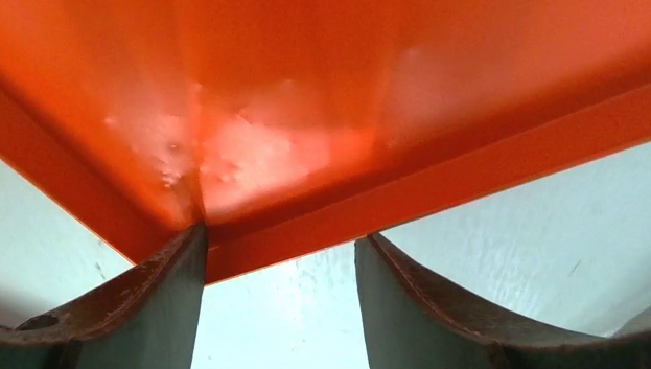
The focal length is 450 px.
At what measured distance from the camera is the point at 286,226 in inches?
5.78

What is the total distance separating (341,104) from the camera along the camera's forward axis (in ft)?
0.39

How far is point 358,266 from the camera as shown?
143mm

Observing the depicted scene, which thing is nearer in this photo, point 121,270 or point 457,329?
point 457,329

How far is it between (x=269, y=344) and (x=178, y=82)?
0.432ft

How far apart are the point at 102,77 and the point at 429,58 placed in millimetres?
83

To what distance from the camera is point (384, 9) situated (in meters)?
0.10

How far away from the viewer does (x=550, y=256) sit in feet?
0.54

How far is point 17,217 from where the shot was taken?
0.467ft

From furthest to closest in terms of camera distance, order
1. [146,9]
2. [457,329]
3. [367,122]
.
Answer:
[367,122] > [146,9] > [457,329]

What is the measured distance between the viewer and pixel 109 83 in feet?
0.37

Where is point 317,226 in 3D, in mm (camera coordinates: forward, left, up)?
(143, 3, -13)

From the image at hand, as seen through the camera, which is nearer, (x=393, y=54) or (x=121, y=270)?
(x=393, y=54)

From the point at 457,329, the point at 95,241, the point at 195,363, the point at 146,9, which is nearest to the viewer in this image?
the point at 457,329

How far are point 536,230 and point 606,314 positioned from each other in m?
0.07

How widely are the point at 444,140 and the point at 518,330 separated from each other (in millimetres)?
69

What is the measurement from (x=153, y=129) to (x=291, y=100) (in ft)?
0.13

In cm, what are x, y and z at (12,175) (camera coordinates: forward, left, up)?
(13.0, 9.7, 0.3)

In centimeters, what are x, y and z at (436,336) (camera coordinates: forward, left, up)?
(7.5, -1.8, -2.5)

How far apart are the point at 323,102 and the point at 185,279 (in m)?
0.06

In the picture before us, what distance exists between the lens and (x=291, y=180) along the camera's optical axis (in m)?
0.14

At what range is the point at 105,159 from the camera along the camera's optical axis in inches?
5.02
